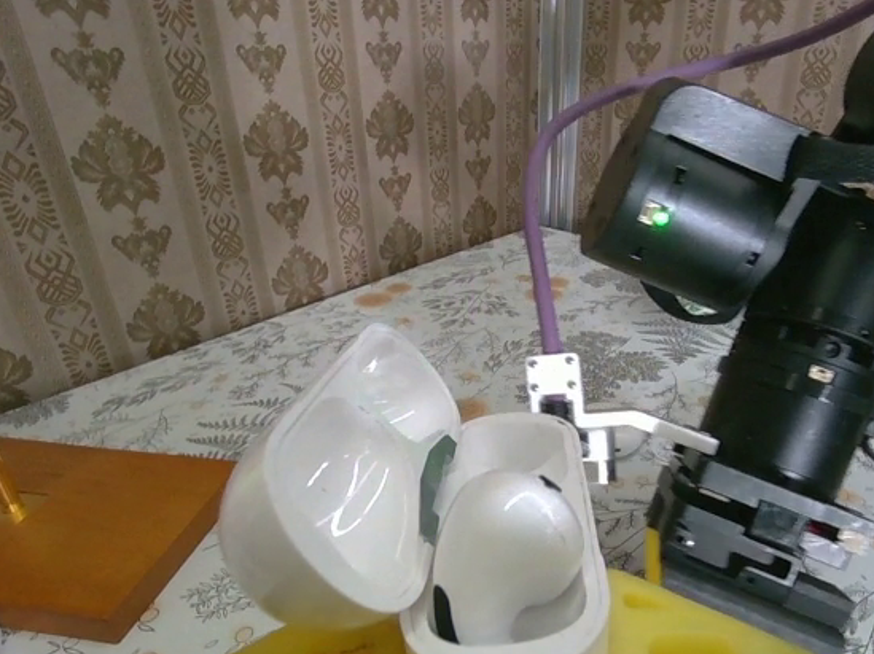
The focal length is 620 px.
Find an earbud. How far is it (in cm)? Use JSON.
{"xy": [511, 533], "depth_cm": 5.9}
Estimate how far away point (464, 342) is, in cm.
56.8
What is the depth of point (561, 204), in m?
0.920
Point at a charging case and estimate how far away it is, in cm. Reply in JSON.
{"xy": [338, 497], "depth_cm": 6.1}
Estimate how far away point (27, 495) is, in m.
0.354
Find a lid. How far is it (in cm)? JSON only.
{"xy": [328, 545], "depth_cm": 5.4}
